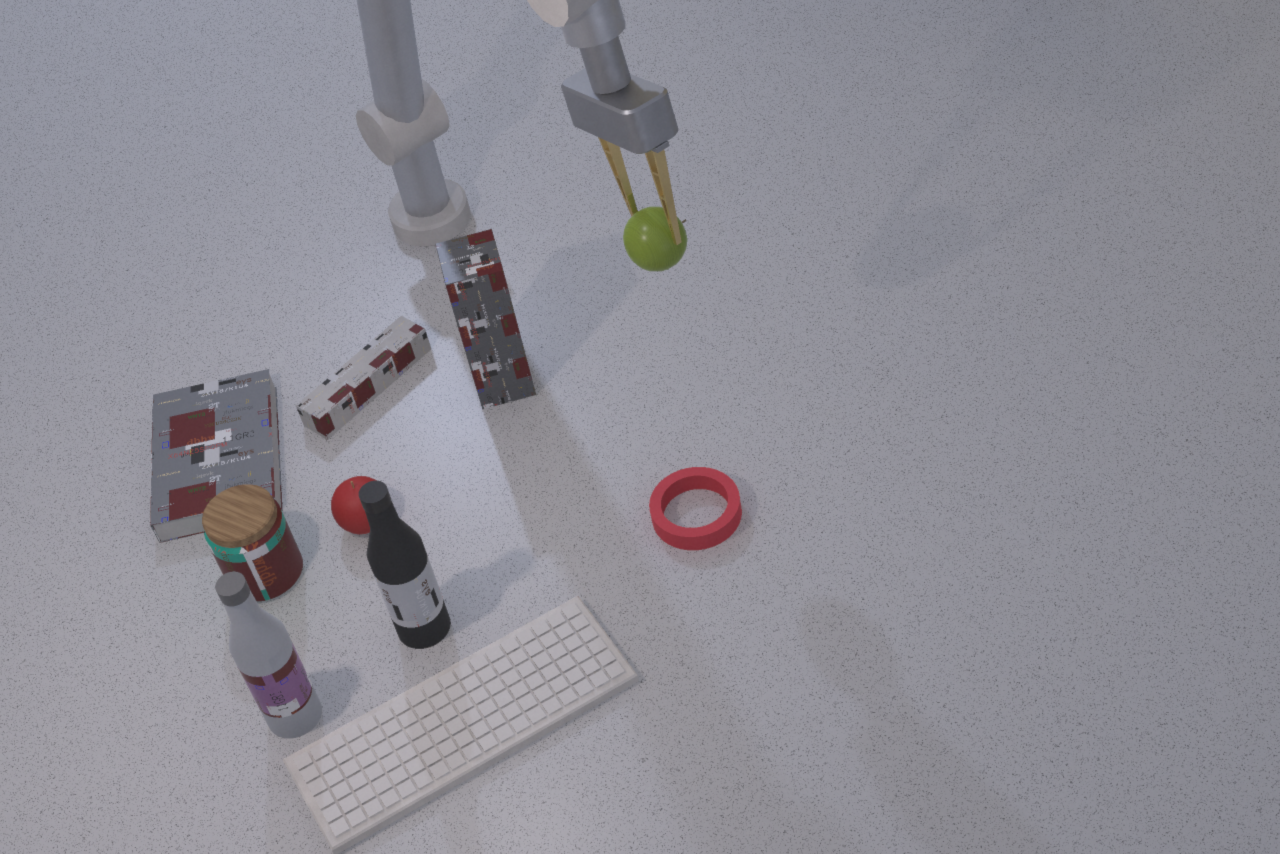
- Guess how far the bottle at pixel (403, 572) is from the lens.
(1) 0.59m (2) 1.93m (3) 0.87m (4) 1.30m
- 2
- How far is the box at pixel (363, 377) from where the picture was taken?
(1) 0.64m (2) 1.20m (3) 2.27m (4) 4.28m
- 3
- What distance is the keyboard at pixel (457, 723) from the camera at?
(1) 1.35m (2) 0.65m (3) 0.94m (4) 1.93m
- 4
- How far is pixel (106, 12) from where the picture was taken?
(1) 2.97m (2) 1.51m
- 1
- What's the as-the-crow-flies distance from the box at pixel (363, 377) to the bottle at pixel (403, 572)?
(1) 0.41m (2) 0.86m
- 1
